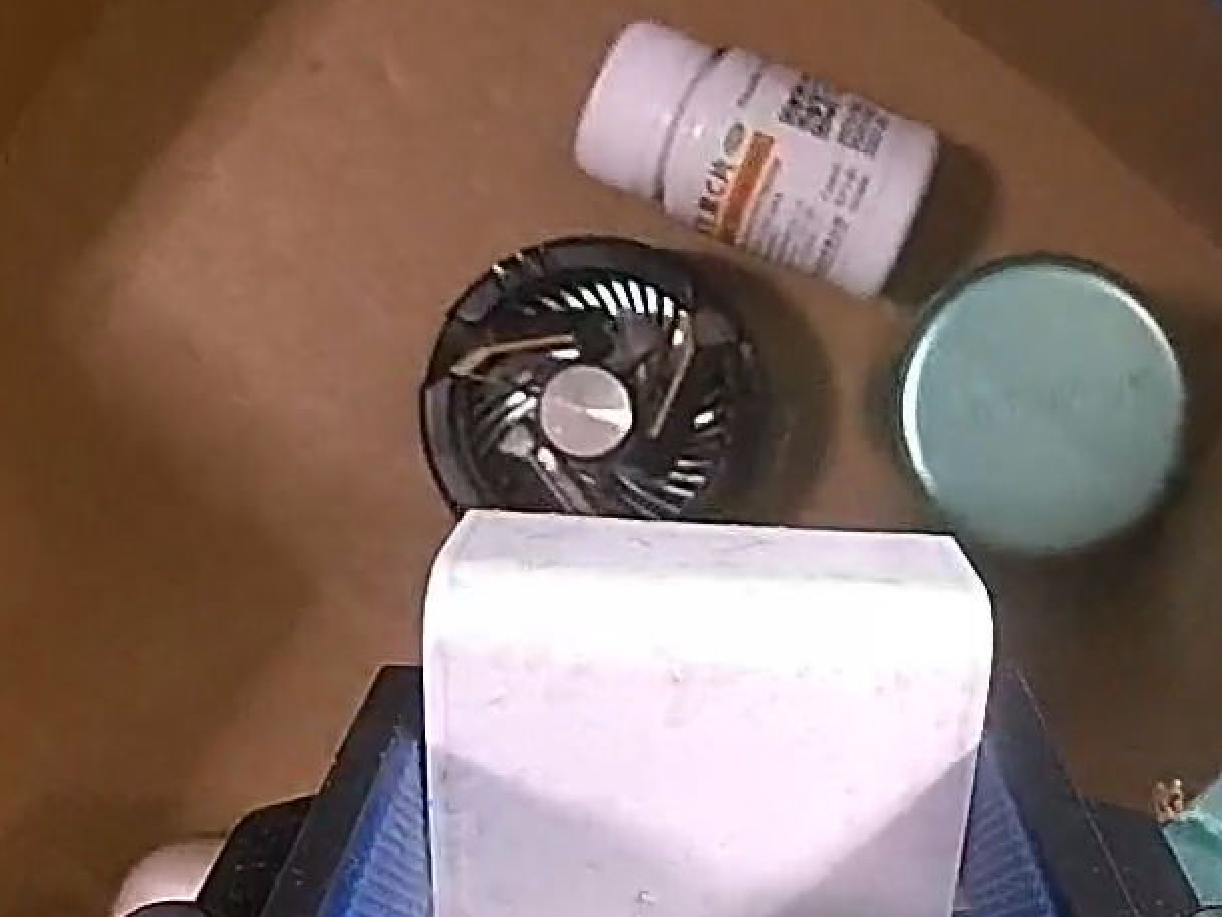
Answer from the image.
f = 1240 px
right or left: where does the white block-shaped charger have to go to get to the green round tin at x=1040, y=398?
Right

Does the white pill bottle measure narrower than 20 millimetres?
No

Tell me whether the green round tin at x=1040, y=398 is left or right of the black round fan in the image.
Right

What should the robot do to move the white block-shaped charger at x=699, y=761 to where the white pill bottle at x=759, y=157 is? Give the distances along the camera's left/right, up/down and forward/back. (in millimetres)
10 millimetres to the right, then 71 millimetres up, then 90 millimetres forward

in the photo, does the green round tin at x=1040, y=398 have to go down or up to get to the white block-shaped charger?
Down

Would carrying the white block-shaped charger to the black round fan move it farther from the camera or closer to the camera?
Farther

quick depth q: does the white block-shaped charger need to go farther from the cam or closer to the cam to get to the green round tin at x=1040, y=398?
Farther

